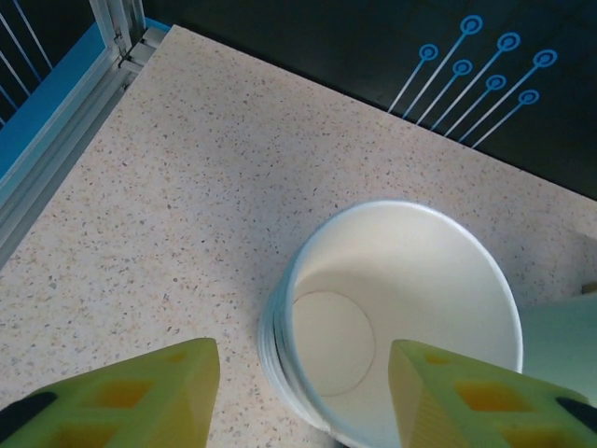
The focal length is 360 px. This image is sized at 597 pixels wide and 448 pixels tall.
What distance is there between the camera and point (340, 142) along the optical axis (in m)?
0.391

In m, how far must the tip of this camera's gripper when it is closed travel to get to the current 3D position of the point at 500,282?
0.088

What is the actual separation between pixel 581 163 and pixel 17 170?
57.4cm

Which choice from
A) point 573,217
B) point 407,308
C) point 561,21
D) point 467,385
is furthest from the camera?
point 573,217

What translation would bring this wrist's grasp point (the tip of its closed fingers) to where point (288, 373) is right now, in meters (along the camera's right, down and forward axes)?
(-0.005, 0.018, 0.032)

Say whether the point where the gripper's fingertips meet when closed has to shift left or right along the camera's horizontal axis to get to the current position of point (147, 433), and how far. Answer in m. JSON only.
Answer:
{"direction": "left", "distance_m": 0.024}

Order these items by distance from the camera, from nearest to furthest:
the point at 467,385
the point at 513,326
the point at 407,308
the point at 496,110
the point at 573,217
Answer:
the point at 467,385
the point at 513,326
the point at 407,308
the point at 496,110
the point at 573,217

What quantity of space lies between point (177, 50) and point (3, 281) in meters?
0.274

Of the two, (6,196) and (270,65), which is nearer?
(6,196)

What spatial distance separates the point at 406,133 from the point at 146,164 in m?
0.281

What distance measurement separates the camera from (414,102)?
40.1cm

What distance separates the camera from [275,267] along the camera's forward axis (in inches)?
12.76

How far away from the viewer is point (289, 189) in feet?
1.167

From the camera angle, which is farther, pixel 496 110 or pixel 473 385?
pixel 496 110

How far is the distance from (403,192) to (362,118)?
98mm

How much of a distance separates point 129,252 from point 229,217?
0.293 ft

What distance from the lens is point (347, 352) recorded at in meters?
0.223

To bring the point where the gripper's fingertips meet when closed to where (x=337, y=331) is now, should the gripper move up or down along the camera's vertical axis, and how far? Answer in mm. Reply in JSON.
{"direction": "down", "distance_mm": 33}

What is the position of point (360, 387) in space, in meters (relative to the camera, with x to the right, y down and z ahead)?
(0.036, 0.096, 0.212)

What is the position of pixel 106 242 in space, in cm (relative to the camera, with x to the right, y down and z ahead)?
(-15.9, 1.6, 30.0)

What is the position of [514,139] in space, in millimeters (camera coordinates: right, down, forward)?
(243, -94, 405)

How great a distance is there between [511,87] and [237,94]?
276mm

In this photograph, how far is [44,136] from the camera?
335 mm

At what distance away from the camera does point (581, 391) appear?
9.27 inches

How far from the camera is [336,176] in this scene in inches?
14.70

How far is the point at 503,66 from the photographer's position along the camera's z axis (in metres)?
0.338
